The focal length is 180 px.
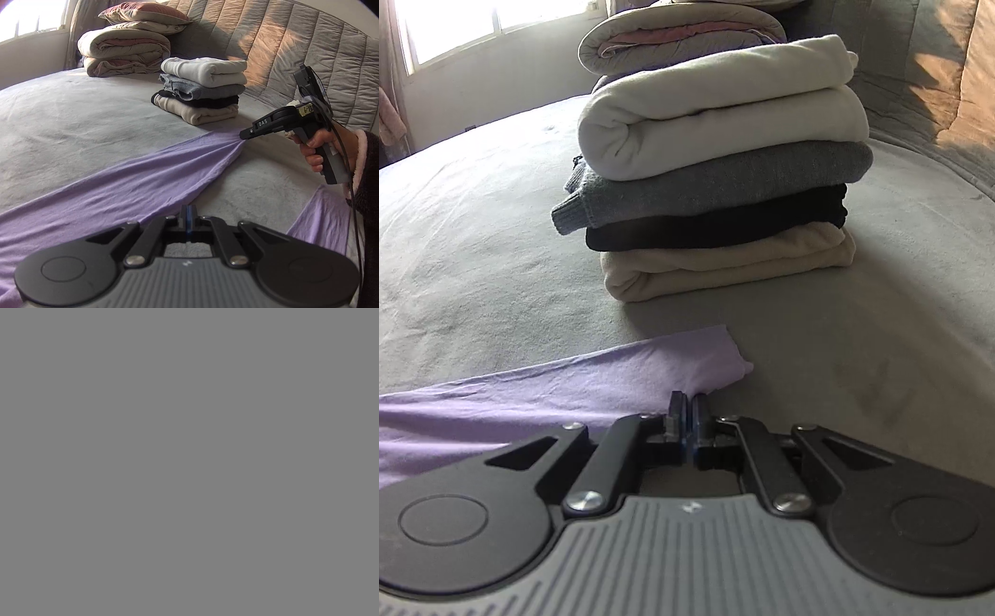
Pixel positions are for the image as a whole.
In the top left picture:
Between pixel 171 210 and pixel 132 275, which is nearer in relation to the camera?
pixel 132 275

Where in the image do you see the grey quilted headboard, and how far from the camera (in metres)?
(296, 47), 0.567 metres

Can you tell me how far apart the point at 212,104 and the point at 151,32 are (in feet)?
2.573

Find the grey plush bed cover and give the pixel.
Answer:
(71, 123)

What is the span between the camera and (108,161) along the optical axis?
256mm

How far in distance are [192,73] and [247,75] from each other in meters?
0.561

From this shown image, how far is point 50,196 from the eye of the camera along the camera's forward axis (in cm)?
17.7

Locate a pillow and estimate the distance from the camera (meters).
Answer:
(147, 27), 0.758 meters

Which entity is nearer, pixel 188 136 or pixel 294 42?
pixel 188 136

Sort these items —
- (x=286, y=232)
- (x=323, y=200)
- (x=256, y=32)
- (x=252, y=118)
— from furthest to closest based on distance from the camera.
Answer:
(x=256, y=32) > (x=252, y=118) > (x=323, y=200) > (x=286, y=232)

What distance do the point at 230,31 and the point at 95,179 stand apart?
3.305 ft

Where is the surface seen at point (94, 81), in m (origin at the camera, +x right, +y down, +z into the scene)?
(-0.431, -0.399, 0.671)

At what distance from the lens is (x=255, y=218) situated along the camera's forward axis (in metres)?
0.214

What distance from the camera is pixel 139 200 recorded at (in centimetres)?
20.6

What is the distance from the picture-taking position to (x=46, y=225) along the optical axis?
14.4 centimetres

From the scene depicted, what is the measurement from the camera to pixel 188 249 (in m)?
0.166

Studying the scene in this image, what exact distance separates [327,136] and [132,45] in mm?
999

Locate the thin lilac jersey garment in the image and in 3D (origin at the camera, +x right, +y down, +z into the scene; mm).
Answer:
(132, 179), at (-73, 18, 234)

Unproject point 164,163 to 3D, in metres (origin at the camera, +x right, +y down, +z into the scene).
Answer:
(-0.035, -0.005, 0.273)

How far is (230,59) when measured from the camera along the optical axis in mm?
793

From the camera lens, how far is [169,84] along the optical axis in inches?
16.37
